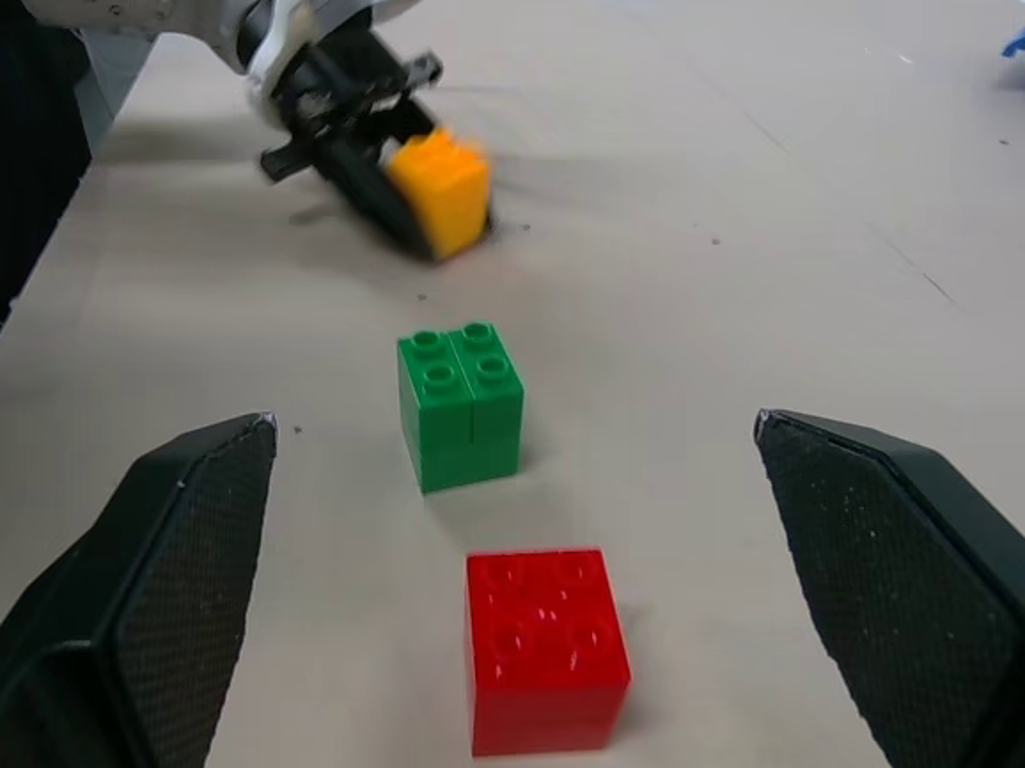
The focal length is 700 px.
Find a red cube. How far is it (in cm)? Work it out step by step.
Location: (548, 664)
Opposite edges: (542, 552), (553, 751)
Span in pixels = sqrt((553 - 542)^2 + (751 - 552)^2) = 199 px
Actual span: about 4.3 cm
Distance from the camera = focal length * actual span / span in pixels = 700 * 4.3 / 199 = 15.1 cm
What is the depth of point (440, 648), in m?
0.172
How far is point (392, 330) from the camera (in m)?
0.259
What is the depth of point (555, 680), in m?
0.136
